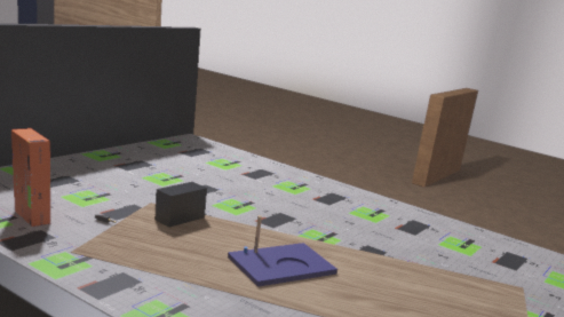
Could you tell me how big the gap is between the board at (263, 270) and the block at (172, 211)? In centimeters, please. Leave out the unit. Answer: 13
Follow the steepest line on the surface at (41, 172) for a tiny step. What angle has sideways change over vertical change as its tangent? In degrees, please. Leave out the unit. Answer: 0
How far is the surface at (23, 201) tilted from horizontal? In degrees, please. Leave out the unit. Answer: 90
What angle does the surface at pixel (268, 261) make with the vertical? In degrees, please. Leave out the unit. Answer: 90
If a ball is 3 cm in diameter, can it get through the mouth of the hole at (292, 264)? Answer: Yes
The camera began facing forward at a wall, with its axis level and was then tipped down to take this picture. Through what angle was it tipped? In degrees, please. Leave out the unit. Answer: 16
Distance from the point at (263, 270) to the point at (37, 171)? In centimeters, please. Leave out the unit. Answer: 36
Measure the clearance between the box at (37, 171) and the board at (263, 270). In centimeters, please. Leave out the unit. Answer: 28
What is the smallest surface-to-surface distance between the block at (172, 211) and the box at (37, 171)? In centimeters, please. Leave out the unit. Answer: 16
